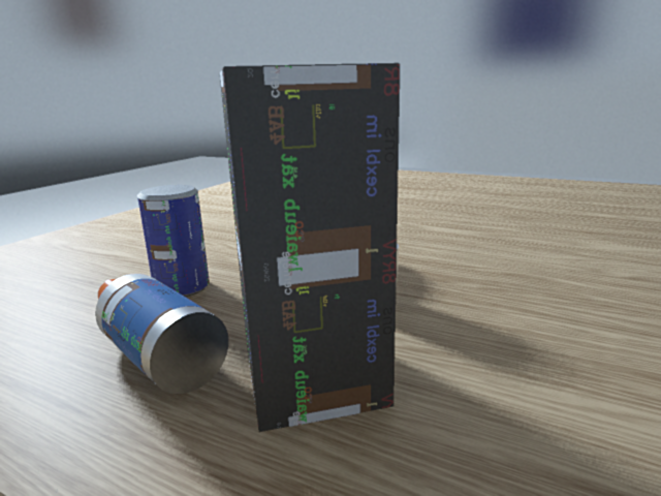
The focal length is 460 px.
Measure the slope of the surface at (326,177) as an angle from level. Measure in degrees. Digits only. 90
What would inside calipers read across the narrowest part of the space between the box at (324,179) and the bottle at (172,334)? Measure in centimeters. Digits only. 1.5
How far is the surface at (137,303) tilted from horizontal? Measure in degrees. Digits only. 26
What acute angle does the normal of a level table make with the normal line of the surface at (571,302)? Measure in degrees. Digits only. 0
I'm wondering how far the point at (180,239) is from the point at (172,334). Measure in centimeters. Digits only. 19.0
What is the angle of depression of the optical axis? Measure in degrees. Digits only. 19
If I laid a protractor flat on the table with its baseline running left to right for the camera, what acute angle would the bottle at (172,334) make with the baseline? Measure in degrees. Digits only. 46
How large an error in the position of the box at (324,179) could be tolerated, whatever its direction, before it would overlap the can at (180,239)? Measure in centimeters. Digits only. 15.3
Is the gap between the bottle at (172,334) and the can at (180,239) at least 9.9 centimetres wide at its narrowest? no
